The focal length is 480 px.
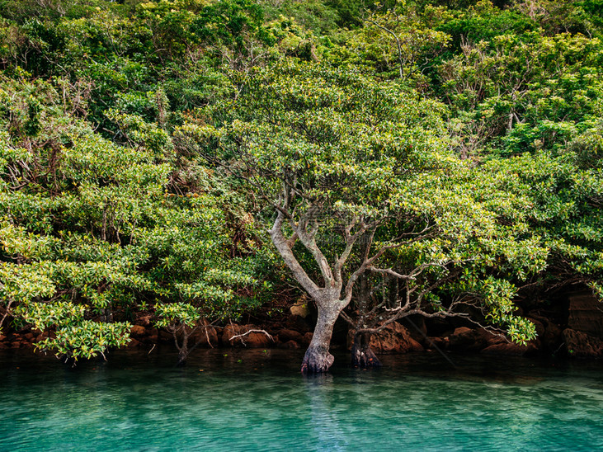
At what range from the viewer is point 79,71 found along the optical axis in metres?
33.8

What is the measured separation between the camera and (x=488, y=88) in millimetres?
38245

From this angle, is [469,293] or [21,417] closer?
[21,417]

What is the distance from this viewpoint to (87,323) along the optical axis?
17.3 m

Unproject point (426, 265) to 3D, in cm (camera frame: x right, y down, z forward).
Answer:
(477, 149, 1825)

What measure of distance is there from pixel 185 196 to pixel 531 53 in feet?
95.2

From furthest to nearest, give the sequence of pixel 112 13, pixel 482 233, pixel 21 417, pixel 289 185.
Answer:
1. pixel 112 13
2. pixel 289 185
3. pixel 482 233
4. pixel 21 417

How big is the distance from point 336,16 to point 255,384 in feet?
162

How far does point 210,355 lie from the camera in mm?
27029

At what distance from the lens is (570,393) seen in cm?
1769

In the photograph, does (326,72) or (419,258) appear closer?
(419,258)

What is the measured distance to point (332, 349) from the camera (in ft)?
96.5

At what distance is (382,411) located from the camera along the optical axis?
15144mm

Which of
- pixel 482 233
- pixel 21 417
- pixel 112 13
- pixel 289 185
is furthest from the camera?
pixel 112 13

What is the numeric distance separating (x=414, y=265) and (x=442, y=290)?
76.5 inches

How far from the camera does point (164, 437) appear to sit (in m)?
12.6

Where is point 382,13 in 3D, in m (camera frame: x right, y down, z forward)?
(8.75, -22.94, 51.96)

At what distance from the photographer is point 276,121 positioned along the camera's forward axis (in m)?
21.3

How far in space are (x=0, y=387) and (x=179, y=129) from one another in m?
12.4

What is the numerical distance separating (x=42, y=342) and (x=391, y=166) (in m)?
14.2

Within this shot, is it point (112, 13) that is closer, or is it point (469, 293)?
point (469, 293)

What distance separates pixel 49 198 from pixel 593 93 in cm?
3356

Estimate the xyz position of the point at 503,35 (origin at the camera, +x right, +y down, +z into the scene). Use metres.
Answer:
(16.73, -15.73, 39.51)
